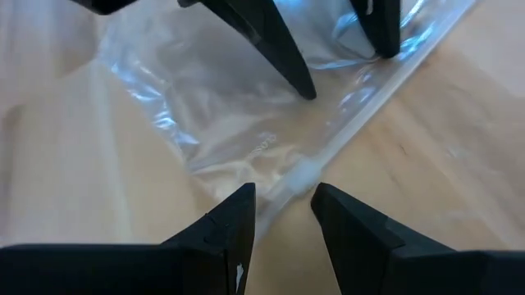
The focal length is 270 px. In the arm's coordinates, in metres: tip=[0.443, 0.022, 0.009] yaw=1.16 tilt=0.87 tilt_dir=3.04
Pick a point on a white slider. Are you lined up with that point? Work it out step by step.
White slider: at (301, 174)
Going straight down, the gripper lands at: (292, 198)
Gap right in the picture ≈ 0.005 m
Gap up in the picture ≈ 0.011 m
Picture right, in the arm's axes = (cos(yaw), sin(yaw)) = (cos(1.16), sin(1.16)) = (0.399, 0.917)
Picture up, in the arm's axes = (-sin(yaw), cos(yaw)) = (-0.917, 0.399)
Move = gap right · picture right + gap up · picture up = 0.005 · (0.399, 0.917) + 0.011 · (-0.917, 0.399) = (-0.008, 0.009) m
New position = tip + move = (0.443, 0.022) + (-0.008, 0.009) = (0.435, 0.031) m
Length of the move = √((-0.008)² + 0.009²) = 0.012 m
Lined up (within 0.02 m)? 0.012 < 0.02, so yes
